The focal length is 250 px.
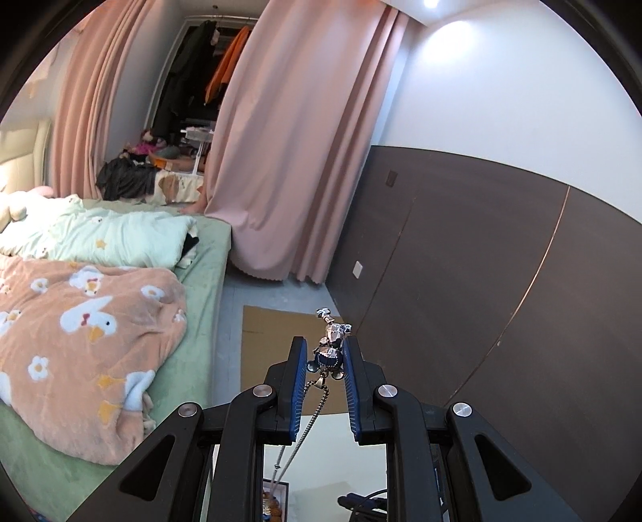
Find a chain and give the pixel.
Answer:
(311, 422)

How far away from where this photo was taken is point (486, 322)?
0.677 m

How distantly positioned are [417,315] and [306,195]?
0.985 meters

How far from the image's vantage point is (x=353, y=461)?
41.0 cm

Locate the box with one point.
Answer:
[276,500]

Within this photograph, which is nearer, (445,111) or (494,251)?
(494,251)

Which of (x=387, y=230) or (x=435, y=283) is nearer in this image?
(x=435, y=283)

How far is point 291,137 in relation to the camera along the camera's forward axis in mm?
1335

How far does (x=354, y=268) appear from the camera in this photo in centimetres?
161.7

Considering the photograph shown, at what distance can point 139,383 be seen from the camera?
0.348 metres

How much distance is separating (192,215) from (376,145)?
1305 millimetres

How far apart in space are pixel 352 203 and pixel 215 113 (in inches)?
63.55

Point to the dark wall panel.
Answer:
(482, 281)

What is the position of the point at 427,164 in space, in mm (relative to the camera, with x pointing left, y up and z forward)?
(-510, 558, 1031)

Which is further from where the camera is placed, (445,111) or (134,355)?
(445,111)

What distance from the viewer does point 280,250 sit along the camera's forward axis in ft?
5.327

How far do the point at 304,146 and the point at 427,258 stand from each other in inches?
39.93

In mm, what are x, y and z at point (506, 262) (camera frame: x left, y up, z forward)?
(-587, 53, 633)

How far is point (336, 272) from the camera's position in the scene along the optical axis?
6.089ft

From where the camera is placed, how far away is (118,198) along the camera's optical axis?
1.214 m

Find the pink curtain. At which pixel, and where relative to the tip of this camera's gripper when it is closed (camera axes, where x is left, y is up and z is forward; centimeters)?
(297, 133), offset (15.8, 94.3, 120.9)
